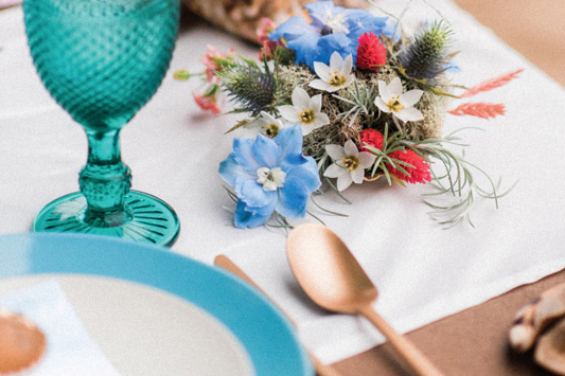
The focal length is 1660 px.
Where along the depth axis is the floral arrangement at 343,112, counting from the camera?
0.943 metres.

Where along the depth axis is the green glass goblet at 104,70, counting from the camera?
0.846 metres.

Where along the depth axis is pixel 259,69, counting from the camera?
0.982 metres.

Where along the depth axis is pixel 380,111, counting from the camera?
0.953 metres.

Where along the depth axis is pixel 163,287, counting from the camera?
0.817 metres.

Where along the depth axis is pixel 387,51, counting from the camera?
0.968 metres.

